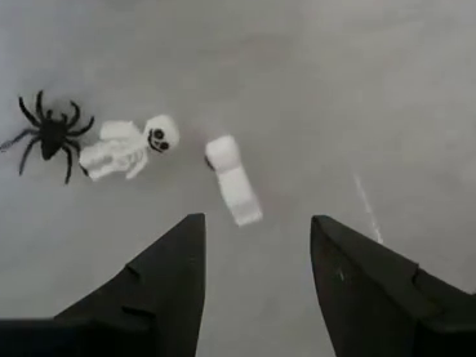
(1) From which side of the photo should a sideways-moving cover start so that the black spider at (48,137) stays visible longer than the white skeleton at (129,147), right or left? Answer in JSON.
Solution: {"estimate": "right"}
(2) Suppose the black spider at (48,137) moved straight down the image without any sideways drift. Would it end up in the left half of the frame? Answer in JSON.
Solution: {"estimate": "yes"}
(3) If the white skeleton at (129,147) were knocked straight sideways toward the farther of the photo's left and right edges, which edge would it head for, left or right? Answer in JSON.
Solution: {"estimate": "right"}
